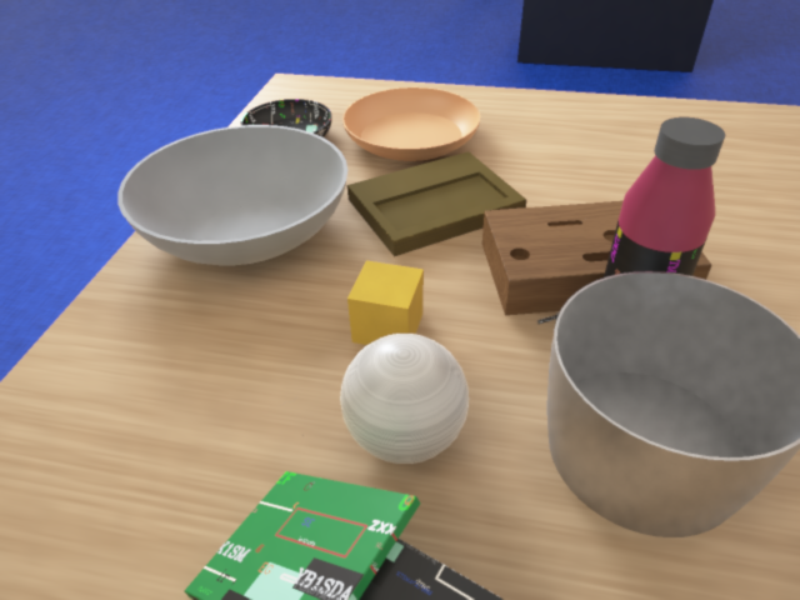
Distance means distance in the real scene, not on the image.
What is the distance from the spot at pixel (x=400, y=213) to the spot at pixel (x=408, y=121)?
Approx. 17.6 cm.
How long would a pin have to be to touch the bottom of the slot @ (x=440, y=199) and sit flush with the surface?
Approx. 0.4 cm.
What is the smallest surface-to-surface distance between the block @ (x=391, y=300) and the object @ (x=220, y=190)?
Approx. 5.3 cm.
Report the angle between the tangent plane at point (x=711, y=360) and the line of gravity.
Approx. 7 degrees.
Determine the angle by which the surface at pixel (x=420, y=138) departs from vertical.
Approx. 90 degrees.
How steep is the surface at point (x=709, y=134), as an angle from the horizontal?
Approx. 0 degrees.
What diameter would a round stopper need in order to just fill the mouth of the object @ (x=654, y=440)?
Approx. 11.3 cm.
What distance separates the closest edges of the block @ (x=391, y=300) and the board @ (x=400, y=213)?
Approx. 5.5 cm.
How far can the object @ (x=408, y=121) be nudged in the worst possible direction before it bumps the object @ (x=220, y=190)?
Approx. 5.7 cm.
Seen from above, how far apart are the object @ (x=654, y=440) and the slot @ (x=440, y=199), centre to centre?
Approx. 24.8 cm.
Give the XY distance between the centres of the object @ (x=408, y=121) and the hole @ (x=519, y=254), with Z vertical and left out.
Approx. 23.9 cm.
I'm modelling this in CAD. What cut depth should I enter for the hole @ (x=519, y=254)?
Approx. 0.7 cm.
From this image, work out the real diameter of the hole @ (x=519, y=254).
Approx. 1.3 cm.
